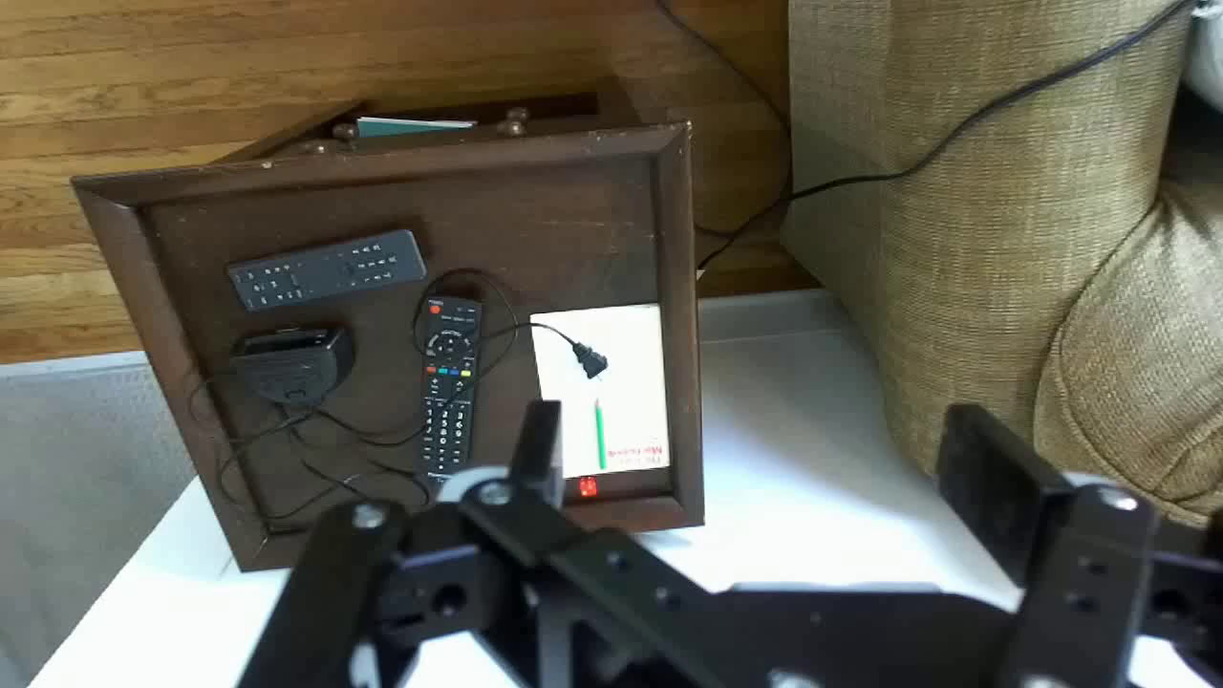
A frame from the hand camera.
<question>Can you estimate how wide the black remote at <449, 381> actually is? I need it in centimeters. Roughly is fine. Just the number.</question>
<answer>5</answer>
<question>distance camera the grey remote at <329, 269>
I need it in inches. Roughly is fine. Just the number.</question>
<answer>24</answer>
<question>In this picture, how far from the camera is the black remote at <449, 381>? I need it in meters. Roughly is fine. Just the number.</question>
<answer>0.67</answer>
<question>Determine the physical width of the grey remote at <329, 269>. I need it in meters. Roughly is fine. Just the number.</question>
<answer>0.05</answer>
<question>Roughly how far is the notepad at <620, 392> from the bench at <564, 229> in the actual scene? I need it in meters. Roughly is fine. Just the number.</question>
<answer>0.17</answer>
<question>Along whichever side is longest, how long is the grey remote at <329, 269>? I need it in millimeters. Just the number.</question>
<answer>173</answer>
